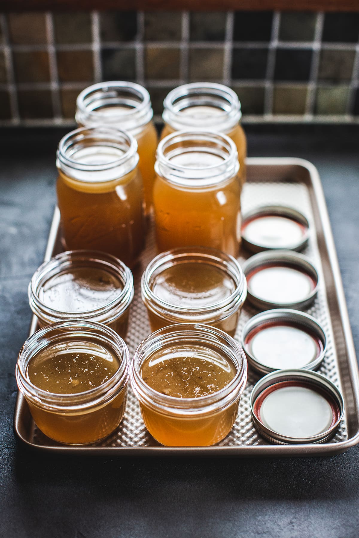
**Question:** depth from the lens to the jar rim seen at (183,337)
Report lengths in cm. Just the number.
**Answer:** 69.3

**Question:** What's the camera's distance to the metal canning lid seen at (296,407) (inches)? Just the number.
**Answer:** 27.4

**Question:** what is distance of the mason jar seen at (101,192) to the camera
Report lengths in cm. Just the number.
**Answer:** 75.9

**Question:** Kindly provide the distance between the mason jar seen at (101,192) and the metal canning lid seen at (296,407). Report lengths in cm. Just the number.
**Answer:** 24.5

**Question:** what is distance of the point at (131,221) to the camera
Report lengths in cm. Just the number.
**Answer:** 78.8

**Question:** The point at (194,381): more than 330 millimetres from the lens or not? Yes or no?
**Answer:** yes

